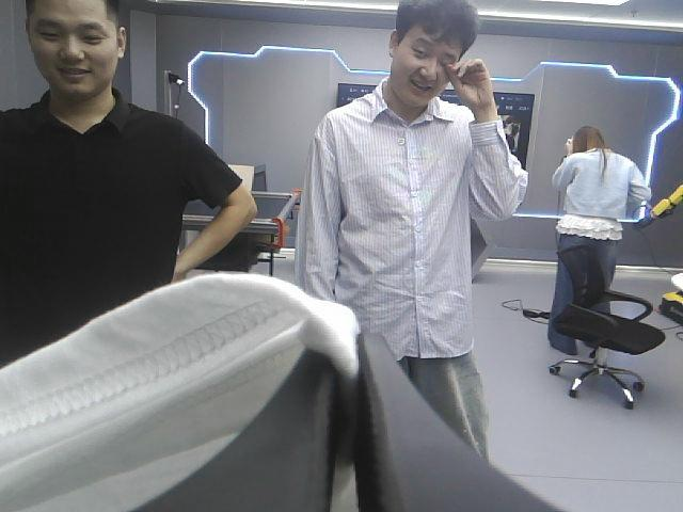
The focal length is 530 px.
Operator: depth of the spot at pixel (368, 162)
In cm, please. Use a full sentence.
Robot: The distance between the lens and the spot at pixel (368, 162) is 96.7 cm.
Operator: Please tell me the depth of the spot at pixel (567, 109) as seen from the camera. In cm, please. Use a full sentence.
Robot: Along the camera's viewing axis, the spot at pixel (567, 109) is 440.0 cm out.
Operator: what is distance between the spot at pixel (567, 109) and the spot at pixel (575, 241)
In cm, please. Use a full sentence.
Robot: As the crow flies, the spot at pixel (567, 109) to the spot at pixel (575, 241) is 190.9 cm.
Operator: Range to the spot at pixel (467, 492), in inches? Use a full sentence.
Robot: Along the camera's viewing axis, the spot at pixel (467, 492) is 2.5 in out.
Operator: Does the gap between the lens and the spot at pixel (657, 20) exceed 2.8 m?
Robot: Yes
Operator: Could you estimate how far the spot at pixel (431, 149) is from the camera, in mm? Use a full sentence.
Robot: Looking through the camera, the spot at pixel (431, 149) is about 983 mm away.
